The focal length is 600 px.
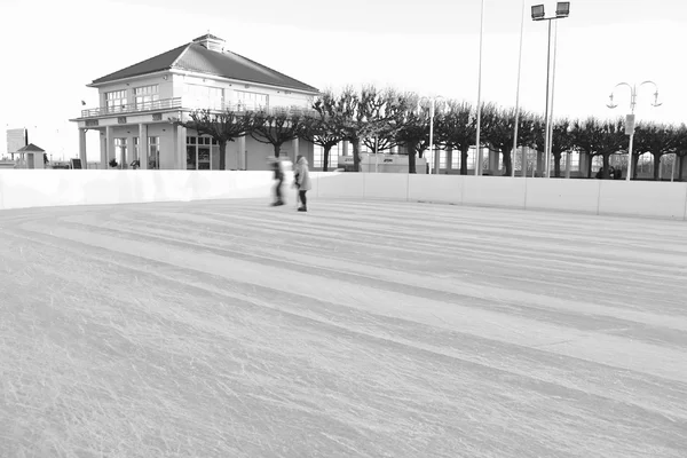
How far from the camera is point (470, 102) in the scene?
58.2 m

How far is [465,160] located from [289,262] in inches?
1945

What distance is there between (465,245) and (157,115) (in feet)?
142

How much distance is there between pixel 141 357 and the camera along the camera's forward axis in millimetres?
4344

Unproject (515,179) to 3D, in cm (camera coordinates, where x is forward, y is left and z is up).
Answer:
(2345, -674, 195)

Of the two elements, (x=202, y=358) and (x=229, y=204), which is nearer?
(x=202, y=358)

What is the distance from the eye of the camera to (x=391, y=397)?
12.1 feet

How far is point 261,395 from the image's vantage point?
12.0 ft

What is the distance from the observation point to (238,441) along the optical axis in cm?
307

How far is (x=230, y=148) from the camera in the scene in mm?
52250

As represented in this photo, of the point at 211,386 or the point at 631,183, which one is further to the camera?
the point at 631,183

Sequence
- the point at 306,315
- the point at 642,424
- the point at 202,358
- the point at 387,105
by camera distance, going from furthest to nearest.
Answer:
1. the point at 387,105
2. the point at 306,315
3. the point at 202,358
4. the point at 642,424

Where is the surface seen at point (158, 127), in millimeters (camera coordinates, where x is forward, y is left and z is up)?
(51031, 15728, 8619)

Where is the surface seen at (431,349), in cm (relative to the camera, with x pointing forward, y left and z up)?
(467, -68, -94)

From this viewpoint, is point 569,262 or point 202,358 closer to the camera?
point 202,358

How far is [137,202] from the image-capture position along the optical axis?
2286 cm

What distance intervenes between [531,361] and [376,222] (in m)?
10.9

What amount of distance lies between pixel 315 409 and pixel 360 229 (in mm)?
10116

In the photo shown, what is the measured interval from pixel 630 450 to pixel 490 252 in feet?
23.9

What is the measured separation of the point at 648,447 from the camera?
308 cm

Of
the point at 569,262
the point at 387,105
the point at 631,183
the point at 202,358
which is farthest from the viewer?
the point at 387,105

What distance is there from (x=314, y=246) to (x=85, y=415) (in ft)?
23.6

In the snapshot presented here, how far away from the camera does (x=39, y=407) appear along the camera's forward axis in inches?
137
